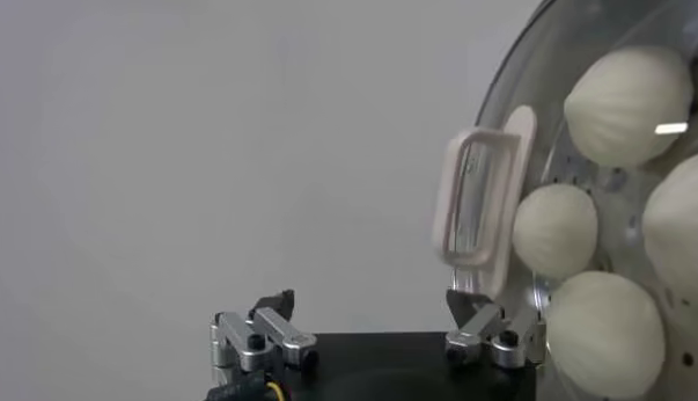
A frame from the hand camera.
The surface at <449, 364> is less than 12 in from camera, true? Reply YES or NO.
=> YES
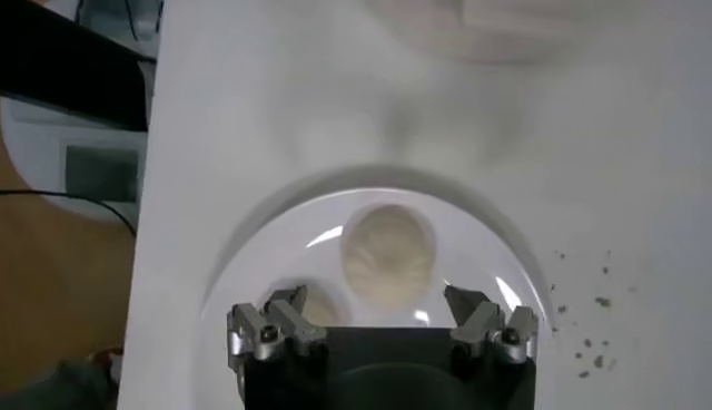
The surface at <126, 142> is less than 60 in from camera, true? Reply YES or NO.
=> YES
